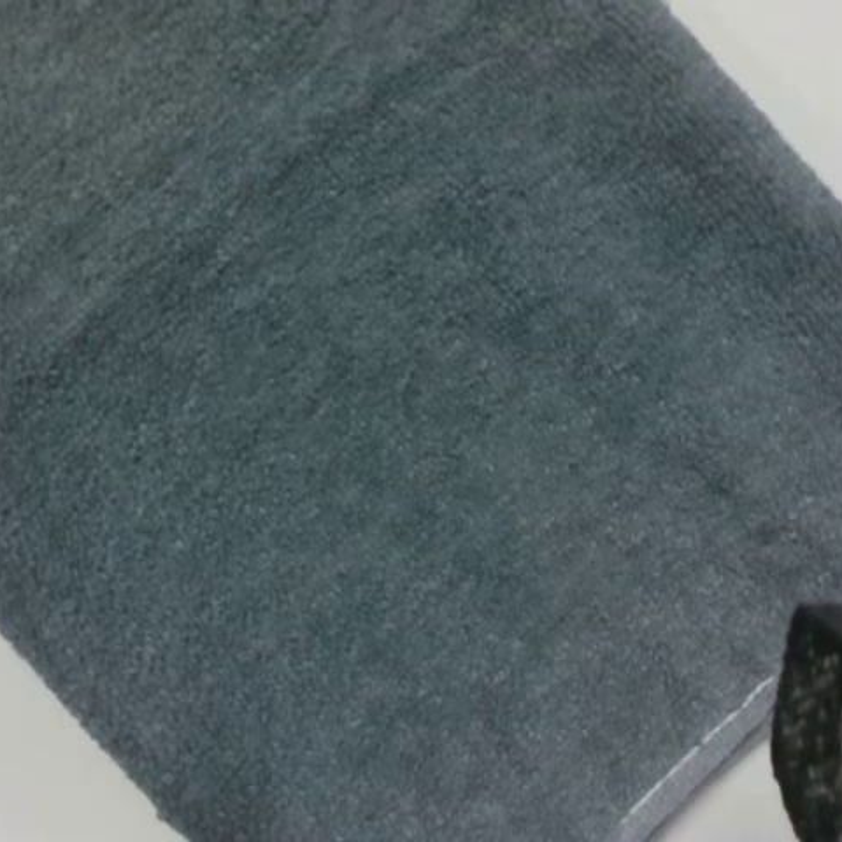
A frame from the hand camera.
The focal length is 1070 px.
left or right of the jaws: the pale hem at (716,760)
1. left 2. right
2
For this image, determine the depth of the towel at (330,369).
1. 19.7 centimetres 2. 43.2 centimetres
1
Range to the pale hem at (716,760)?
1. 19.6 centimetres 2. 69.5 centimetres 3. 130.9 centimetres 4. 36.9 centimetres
1
